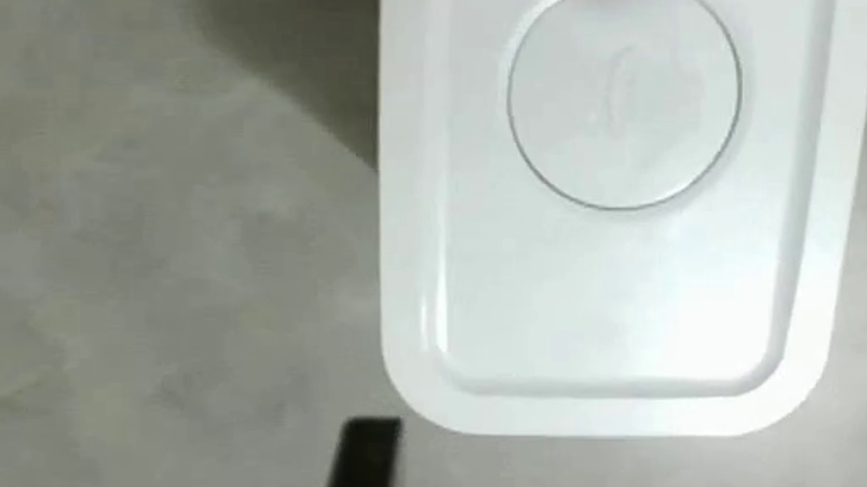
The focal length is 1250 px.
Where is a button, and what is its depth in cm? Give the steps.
Pixel: (624, 94)
Edges: (537, 173), (710, 11)
Span in pixels = √((710 - 537)² + (173 - 11)²) = 237 px
Physical span ≈ 5.0 cm
Distance = focal length × physical span / span in pixels = 1250 × 5.0 / 237 = 26.4 cm
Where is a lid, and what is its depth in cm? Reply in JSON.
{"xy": [603, 303], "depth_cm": 28.4}
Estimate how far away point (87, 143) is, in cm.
42.5
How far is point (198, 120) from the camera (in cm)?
42.5
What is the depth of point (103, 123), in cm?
42.3
